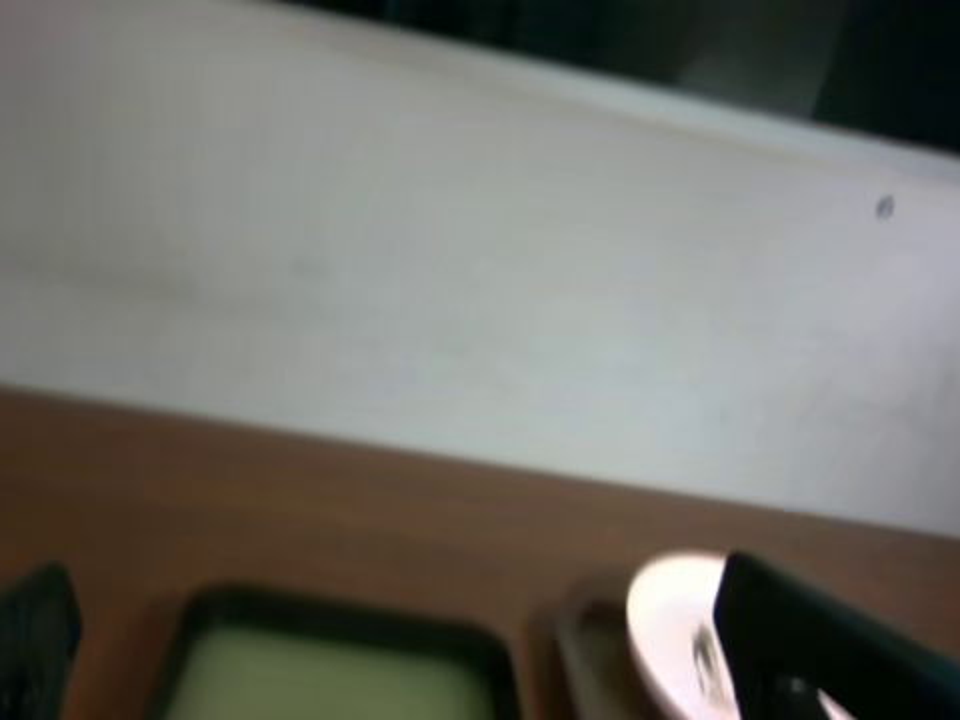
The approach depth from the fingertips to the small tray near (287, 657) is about 19.7 cm.
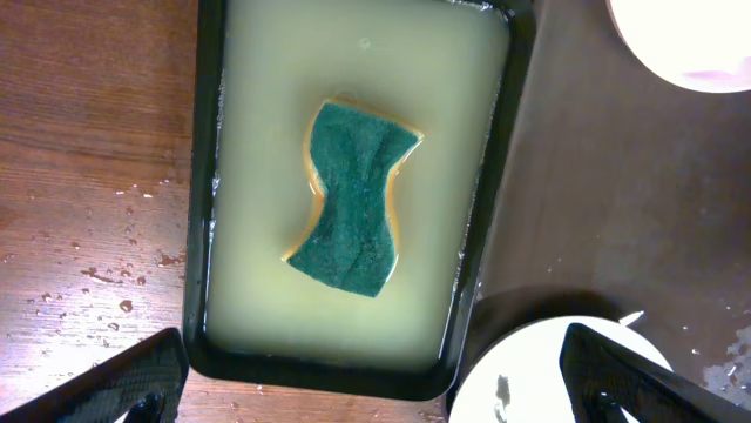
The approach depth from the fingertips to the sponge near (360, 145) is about 17.5 cm.
